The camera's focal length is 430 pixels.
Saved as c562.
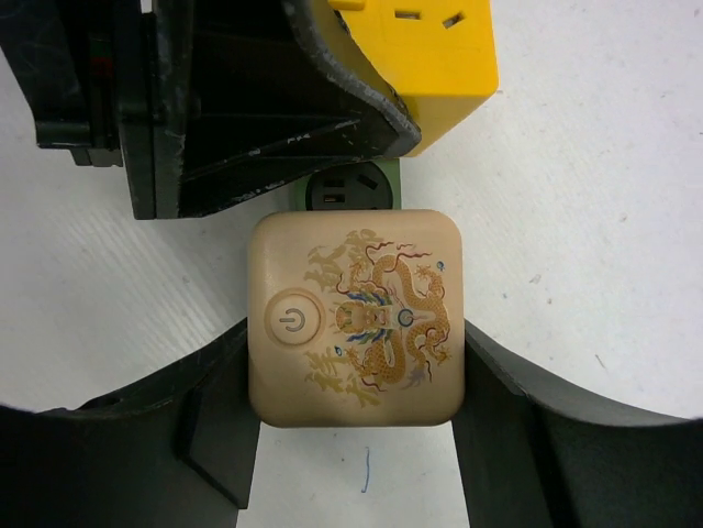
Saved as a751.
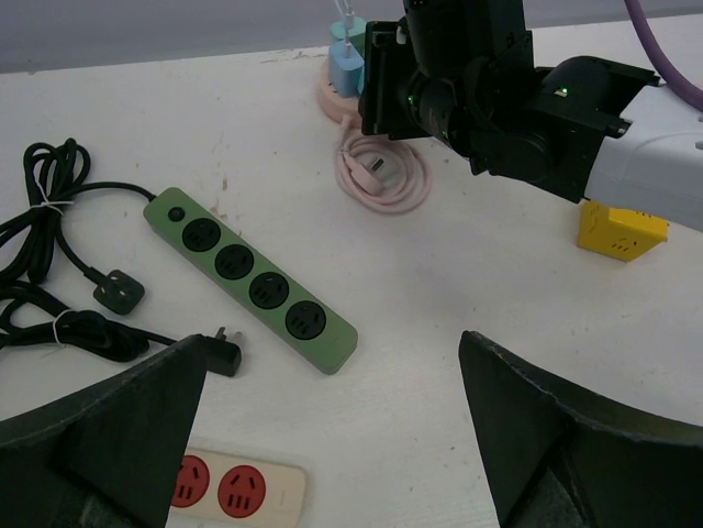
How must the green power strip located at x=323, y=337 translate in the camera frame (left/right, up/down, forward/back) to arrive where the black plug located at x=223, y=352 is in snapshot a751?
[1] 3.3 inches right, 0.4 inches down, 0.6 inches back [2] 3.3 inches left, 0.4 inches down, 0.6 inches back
[2] 3.3 inches left, 0.4 inches down, 0.6 inches back
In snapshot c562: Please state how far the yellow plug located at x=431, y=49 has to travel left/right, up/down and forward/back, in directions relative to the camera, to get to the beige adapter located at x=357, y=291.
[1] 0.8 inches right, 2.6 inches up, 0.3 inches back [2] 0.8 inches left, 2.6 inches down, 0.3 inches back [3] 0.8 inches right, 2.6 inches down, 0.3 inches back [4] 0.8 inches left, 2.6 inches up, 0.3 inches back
[2] 0.8 inches left, 2.6 inches down, 0.3 inches back
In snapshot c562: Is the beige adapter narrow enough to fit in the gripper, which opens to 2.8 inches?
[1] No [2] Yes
[2] Yes
